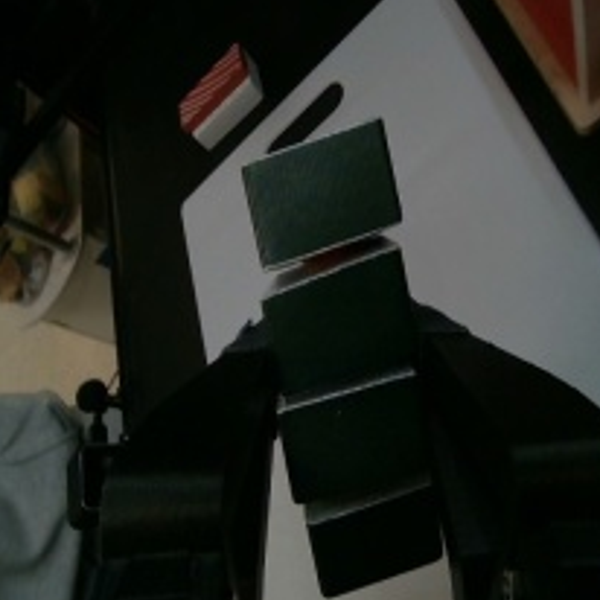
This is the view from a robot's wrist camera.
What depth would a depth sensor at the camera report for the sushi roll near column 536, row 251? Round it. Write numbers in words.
Not in view

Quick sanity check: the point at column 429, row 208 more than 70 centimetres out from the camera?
No

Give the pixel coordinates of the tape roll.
No tape roll visible

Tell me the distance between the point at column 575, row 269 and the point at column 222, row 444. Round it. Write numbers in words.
Twenty-four centimetres

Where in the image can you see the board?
column 543, row 222

